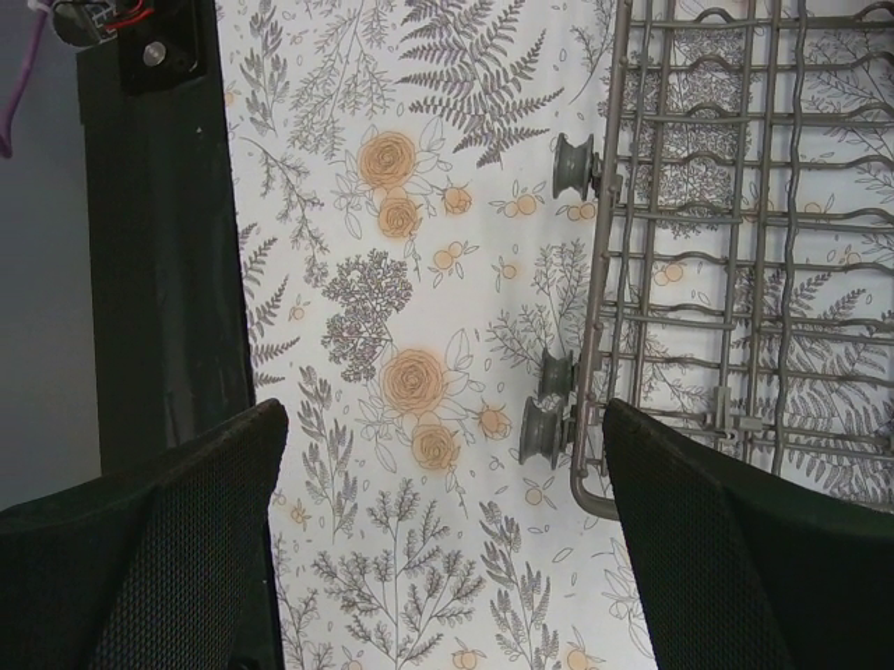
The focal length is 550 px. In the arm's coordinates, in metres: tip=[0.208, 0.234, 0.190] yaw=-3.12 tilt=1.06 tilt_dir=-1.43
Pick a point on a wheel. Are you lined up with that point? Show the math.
Wheel: at (541, 425)
Spot straight below the gripper: (511, 425)
Error right in the image: about 0.022 m
Error up in the image: about -0.001 m
Image right, in the arm's axes = (cos(yaw), sin(yaw)) = (cos(-3.12), sin(-3.12)) = (-1.000, -0.022)
Image up, in the arm's axes = (-sin(yaw), cos(yaw)) = (0.022, -1.000)
Move = error right * image right + error up * image up = 0.022 * (-1.000, -0.022) + (-0.001) * (0.022, -1.000) = (-0.022, 0.001) m
Target = tip + move = (0.208, 0.234) + (-0.022, 0.001) = (0.186, 0.235) m
Length of the move = sqrt((-0.022)^2 + 0.001^2) = 0.022 m
Lined up (within 0.02 m)? 0.022 >= 0.02, so no
